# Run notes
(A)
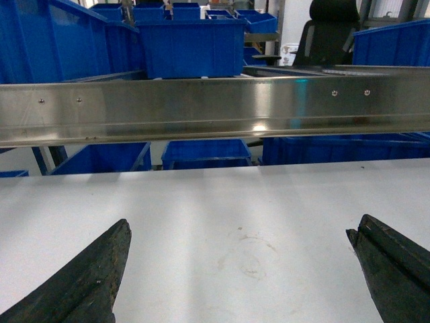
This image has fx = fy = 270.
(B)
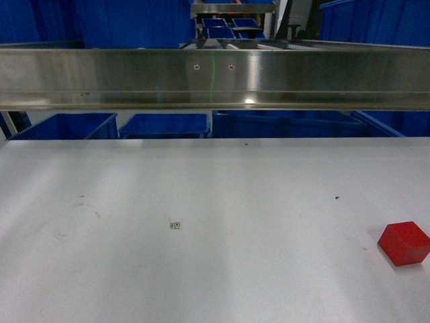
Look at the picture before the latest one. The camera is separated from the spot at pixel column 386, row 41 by 1048 millimetres.
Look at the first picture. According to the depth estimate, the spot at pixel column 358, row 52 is 1195 millimetres from the camera.
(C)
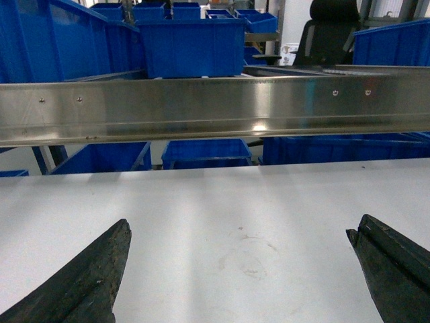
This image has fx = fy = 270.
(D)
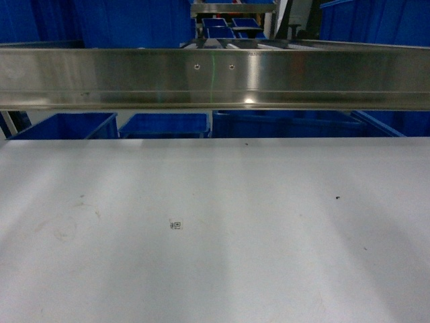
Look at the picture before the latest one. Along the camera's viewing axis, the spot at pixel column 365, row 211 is 430 millimetres out.
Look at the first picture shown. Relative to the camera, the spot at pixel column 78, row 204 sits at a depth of 447 millimetres.
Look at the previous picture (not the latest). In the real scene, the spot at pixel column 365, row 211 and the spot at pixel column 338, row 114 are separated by 168 millimetres, point to point.
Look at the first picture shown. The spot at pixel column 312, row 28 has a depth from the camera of 1735 millimetres.
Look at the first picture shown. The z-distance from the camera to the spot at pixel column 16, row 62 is 424 millimetres.
